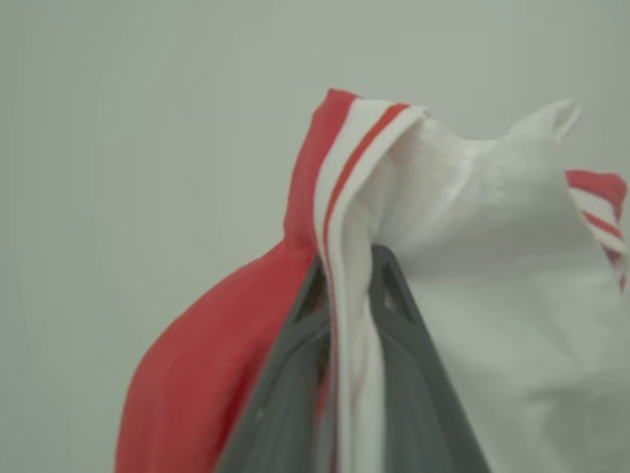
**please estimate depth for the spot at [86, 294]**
39.7 cm

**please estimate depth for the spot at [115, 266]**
40.1 cm

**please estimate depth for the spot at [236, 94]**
42.3 cm

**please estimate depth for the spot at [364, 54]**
43.2 cm

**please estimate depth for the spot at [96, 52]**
41.3 cm

